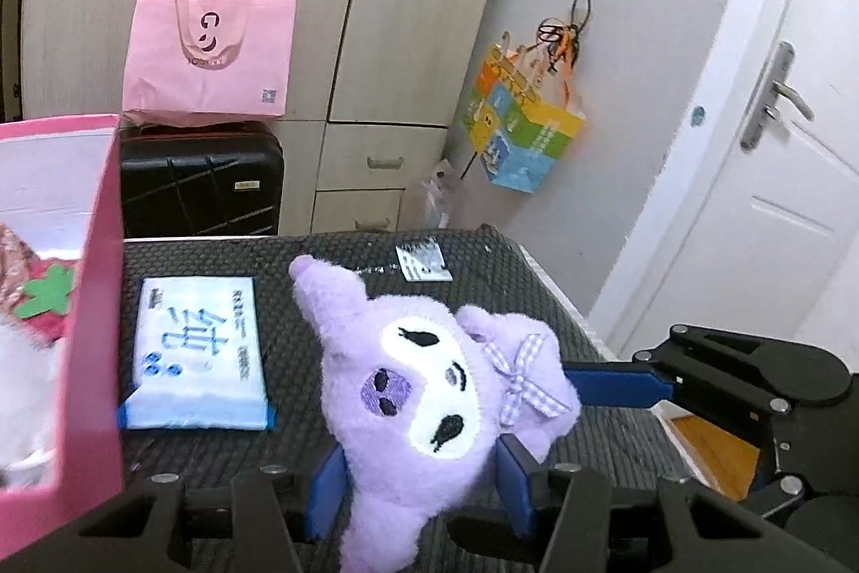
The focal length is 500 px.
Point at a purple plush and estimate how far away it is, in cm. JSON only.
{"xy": [416, 397], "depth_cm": 15.4}
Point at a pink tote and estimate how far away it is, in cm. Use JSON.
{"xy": [208, 56], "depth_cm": 75.6}
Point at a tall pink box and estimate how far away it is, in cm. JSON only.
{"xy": [45, 177], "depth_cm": 27.1}
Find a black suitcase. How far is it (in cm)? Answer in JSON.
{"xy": [186, 180], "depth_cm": 80.1}
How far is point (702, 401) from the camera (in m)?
0.169
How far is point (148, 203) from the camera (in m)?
0.793
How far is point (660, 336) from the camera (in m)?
1.018
